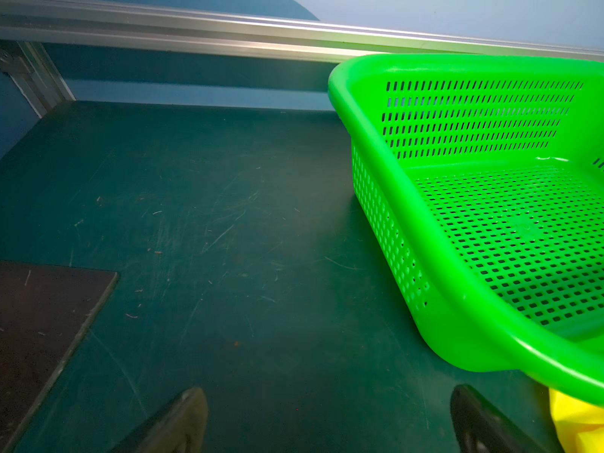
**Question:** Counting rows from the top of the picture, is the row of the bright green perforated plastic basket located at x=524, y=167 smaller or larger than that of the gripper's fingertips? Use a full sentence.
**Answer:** The row number is smaller for the bright green perforated plastic basket located at x=524, y=167.

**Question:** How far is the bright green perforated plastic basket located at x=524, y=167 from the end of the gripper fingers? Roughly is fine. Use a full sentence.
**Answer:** The bright green perforated plastic basket located at x=524, y=167 lies roughly 36 cm from the fingertips.

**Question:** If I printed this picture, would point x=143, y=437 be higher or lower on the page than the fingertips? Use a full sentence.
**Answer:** Point x=143, y=437 is lower in the picture.

